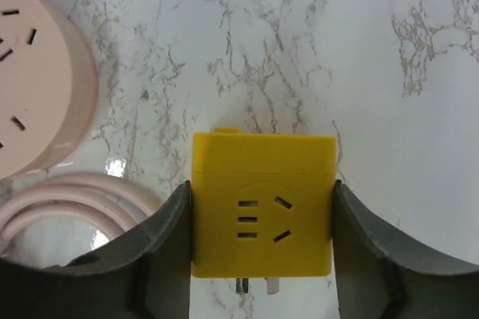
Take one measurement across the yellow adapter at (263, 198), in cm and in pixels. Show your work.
True size ~ 5.6 cm
Opposite edges: (263, 134), (263, 276)
Size in the image = 276 - 134 = 142 px
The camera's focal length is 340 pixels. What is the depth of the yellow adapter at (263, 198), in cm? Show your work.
Distance = focal length * true size / size in the image = 340 * 5.6 / 142 = 13.4 cm
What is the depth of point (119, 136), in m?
0.19
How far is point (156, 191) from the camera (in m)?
0.19
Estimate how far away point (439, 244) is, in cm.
20.9
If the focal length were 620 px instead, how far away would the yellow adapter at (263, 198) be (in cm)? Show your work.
Distance = focal length * true size / size in the image = 620 * 5.6 / 142 = 24.5 cm
